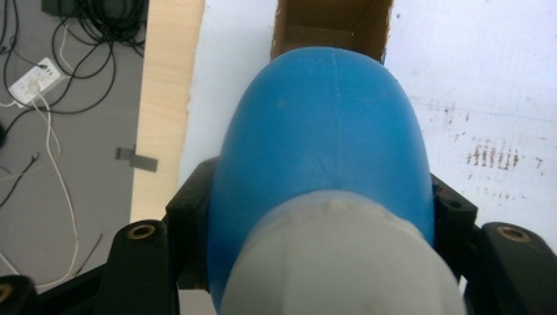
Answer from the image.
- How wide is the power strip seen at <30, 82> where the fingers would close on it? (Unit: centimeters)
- I'd put it at 9.9cm.
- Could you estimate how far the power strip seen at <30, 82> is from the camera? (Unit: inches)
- The depth is 44.4in.
